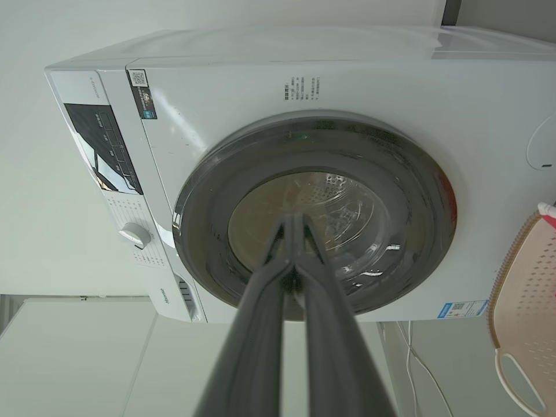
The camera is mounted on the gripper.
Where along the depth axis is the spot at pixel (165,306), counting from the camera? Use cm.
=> 71.2
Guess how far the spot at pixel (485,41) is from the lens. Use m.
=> 0.484
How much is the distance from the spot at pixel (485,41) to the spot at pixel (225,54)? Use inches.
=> 18.2
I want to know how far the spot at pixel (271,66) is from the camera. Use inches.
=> 14.2
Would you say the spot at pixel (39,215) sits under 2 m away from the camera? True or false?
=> true
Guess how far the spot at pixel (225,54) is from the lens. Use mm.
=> 395
